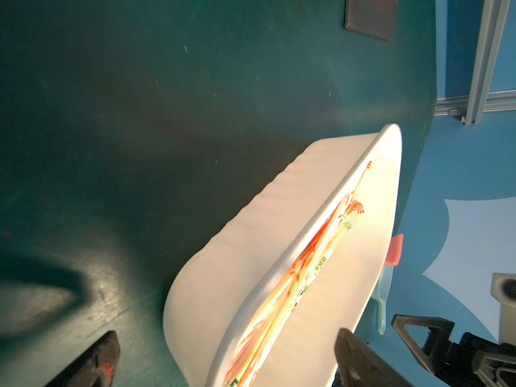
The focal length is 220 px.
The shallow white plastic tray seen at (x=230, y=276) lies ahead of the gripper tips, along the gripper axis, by 22 millimeters.
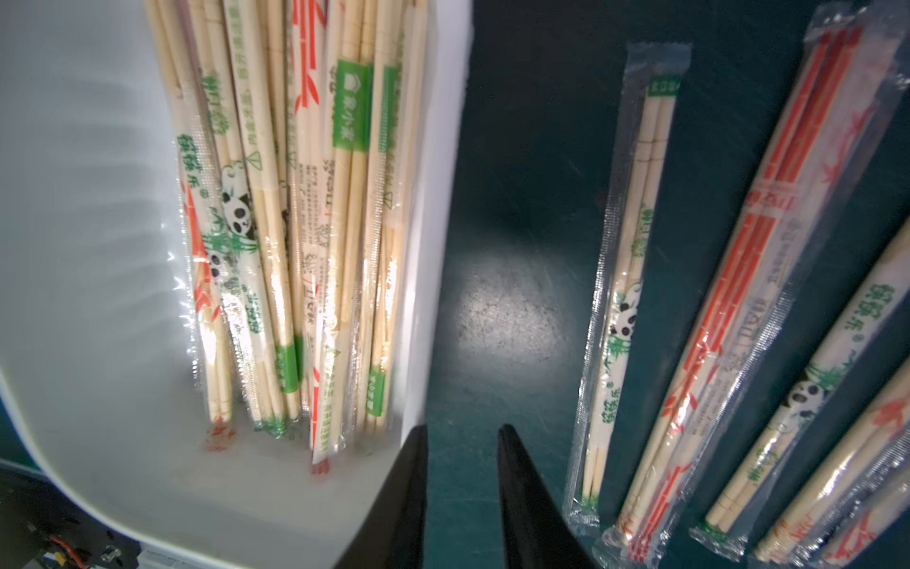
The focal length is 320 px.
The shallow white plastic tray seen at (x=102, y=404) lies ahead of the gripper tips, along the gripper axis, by 43 millimeters.
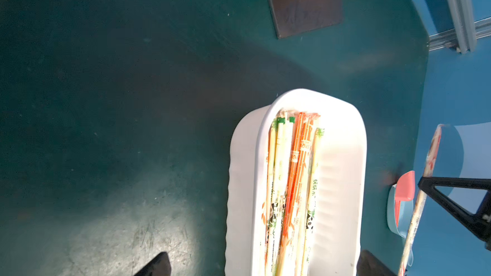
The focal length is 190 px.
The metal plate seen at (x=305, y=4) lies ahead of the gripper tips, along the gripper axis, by 207 millimeters.
